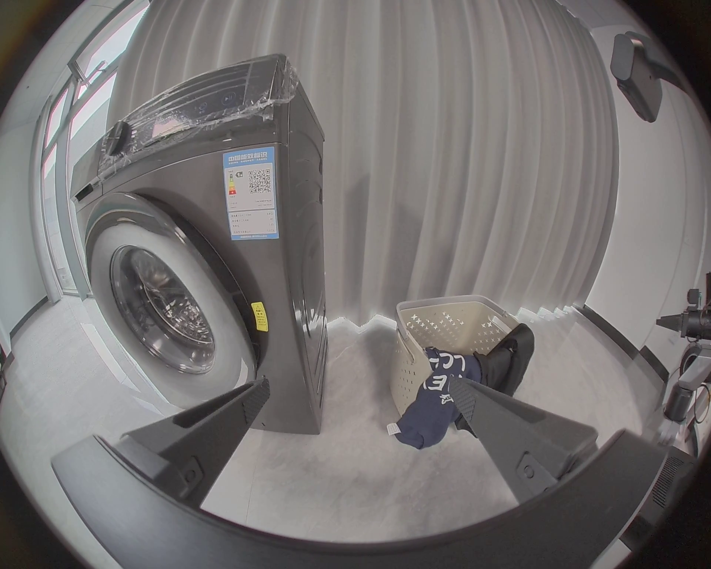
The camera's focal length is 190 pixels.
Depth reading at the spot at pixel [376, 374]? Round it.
74 centimeters, roughly.
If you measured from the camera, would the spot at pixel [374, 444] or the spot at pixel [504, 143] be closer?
Closer: the spot at pixel [374, 444]
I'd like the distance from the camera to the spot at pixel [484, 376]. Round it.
37 centimeters.
